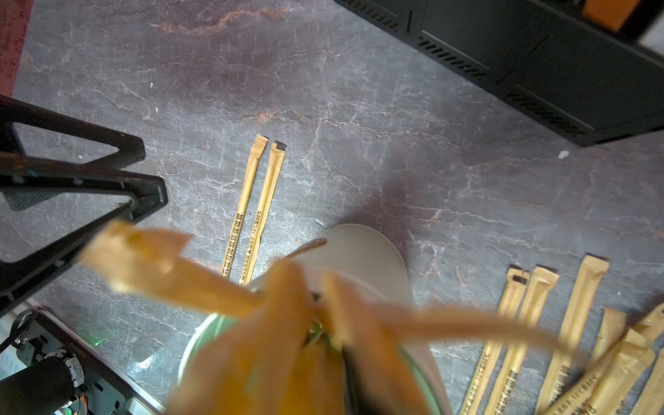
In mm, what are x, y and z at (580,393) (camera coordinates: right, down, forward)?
(201, 141, 185)

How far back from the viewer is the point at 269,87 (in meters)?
0.248

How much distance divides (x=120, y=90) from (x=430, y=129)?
0.370 meters

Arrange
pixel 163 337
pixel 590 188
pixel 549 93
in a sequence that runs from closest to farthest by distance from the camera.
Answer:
pixel 549 93 → pixel 590 188 → pixel 163 337

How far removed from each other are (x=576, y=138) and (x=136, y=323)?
494mm

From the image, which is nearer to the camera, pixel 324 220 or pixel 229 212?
pixel 324 220

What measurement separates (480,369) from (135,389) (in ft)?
1.341

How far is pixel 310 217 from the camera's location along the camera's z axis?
0.794 ft

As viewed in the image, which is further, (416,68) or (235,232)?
(235,232)

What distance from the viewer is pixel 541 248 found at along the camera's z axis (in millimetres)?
197

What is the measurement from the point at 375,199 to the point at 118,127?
0.331 m

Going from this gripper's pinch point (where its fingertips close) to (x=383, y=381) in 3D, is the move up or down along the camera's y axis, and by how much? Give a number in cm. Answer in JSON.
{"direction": "up", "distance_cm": 1.7}

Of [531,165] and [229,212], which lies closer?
[531,165]

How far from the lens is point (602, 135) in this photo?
0.165m

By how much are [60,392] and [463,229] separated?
19.51 inches

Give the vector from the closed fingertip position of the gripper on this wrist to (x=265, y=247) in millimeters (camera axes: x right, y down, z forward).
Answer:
(-69, -6, 159)

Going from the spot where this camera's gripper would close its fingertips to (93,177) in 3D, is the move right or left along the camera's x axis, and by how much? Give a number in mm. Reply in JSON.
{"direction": "left", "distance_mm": 101}

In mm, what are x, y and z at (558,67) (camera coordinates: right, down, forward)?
(141, -77, 142)

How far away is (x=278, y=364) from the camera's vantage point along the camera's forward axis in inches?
2.02

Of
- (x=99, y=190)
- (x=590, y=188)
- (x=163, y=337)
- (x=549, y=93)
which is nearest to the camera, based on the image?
(x=99, y=190)

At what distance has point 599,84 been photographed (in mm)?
135

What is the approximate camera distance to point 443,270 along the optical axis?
0.215 meters

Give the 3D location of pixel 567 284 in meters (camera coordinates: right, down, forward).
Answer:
(0.200, 0.063, 0.194)

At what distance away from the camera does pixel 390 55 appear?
219mm

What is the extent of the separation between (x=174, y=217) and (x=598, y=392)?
0.425m

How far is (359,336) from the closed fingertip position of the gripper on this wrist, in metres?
0.047

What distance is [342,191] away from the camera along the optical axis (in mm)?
234
